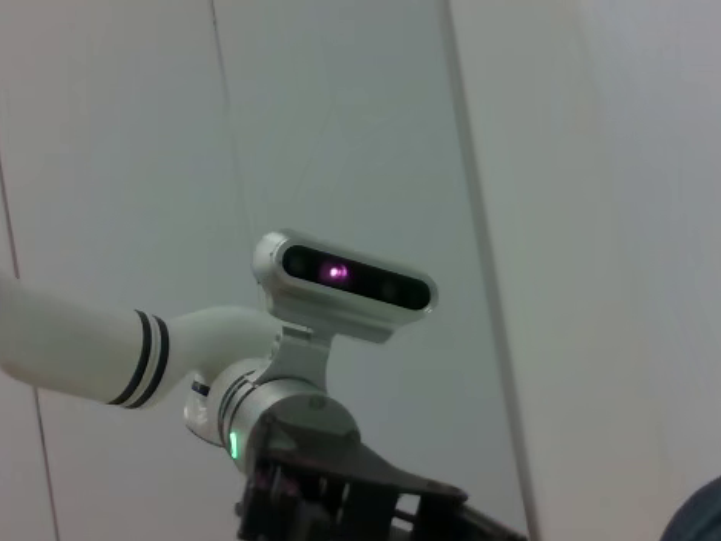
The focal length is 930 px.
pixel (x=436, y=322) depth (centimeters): 151
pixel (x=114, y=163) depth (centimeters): 150
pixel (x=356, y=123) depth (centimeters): 151
